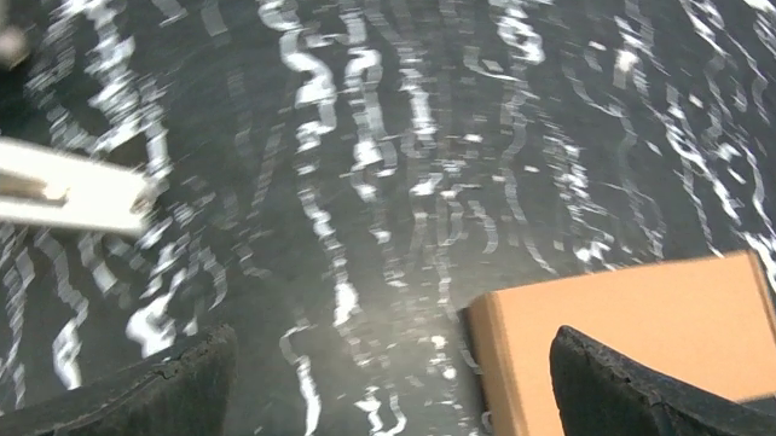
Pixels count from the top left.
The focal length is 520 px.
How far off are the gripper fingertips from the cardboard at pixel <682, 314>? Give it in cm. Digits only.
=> 24.3
